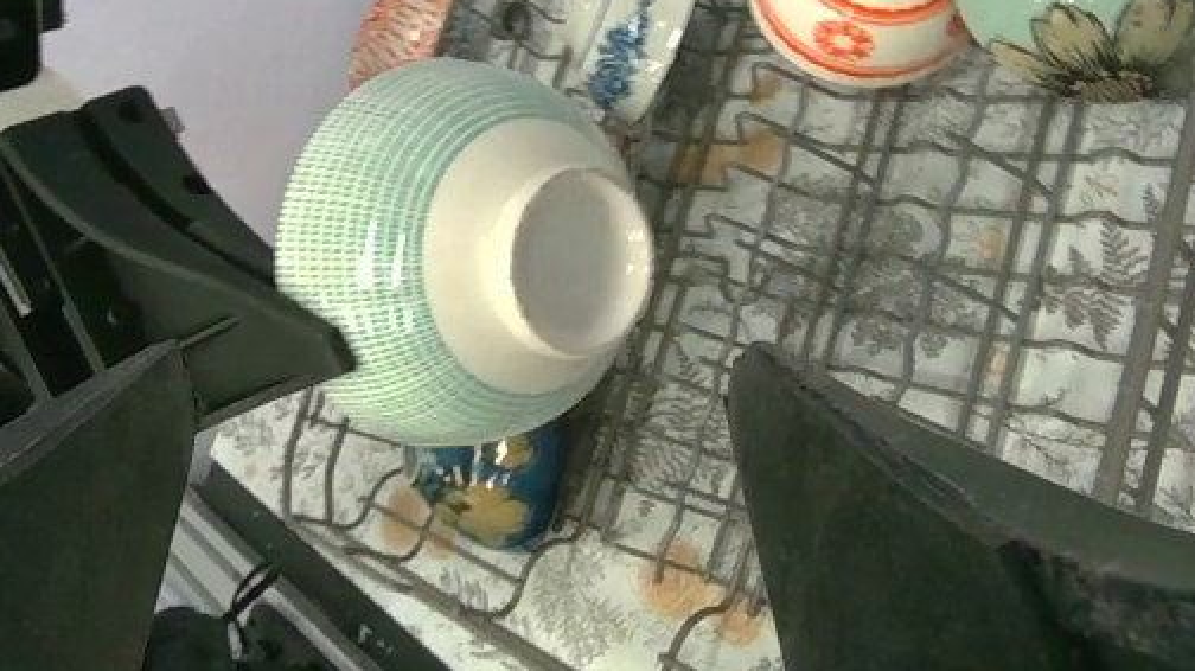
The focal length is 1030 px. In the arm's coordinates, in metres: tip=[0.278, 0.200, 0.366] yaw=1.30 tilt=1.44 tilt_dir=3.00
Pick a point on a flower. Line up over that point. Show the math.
Flower: at (1094, 65)
Spot straight below the gripper: (1166, 622)
Error right in the picture ≈ 0.048 m, ignoring height (the point only appears left of the landing spot because of the viewpoint)
Error up in the picture ≈ 0.198 m
Picture right, in the arm's axes = (cos(yaw), sin(yaw)) = (cos(1.30), sin(1.30)) = (0.267, 0.964)
Picture up, in the arm's axes = (-sin(yaw), cos(yaw)) = (-0.964, 0.267)
Move = error right * picture right + error up * picture up = 0.048 * (0.267, 0.964) + 0.198 * (-0.964, 0.267) = (-0.178, 0.099) m
Goal = tip + move = (0.278, 0.200) + (-0.178, 0.099) = (0.100, 0.299) m
Length of the move = sqrt((-0.178)^2 + 0.099^2) = 0.204 m
Lined up already (within 0.02 m)? 0.204 >= 0.02, so no
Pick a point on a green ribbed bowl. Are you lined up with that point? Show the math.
Green ribbed bowl: at (401, 124)
Spot straight below the gripper: (1166, 622)
Error right in the picture ≈ -0.063 m
Error up in the picture ≈ 0.093 m
Picture right, in the arm's axes = (cos(yaw), sin(yaw)) = (cos(1.30), sin(1.30)) = (0.267, 0.964)
Picture up, in the arm's axes = (-sin(yaw), cos(yaw)) = (-0.964, 0.267)
Move = error right * picture right + error up * picture up = -0.063 * (0.267, 0.964) + 0.093 * (-0.964, 0.267) = (-0.106, -0.036) m
Goal = tip + move = (0.278, 0.200) + (-0.106, -0.036) = (0.172, 0.164) m
Length of the move = sqrt((-0.106)^2 + (-0.036)^2) = 0.112 m
Lined up (within 0.02 m)? 0.112 >= 0.02, so no
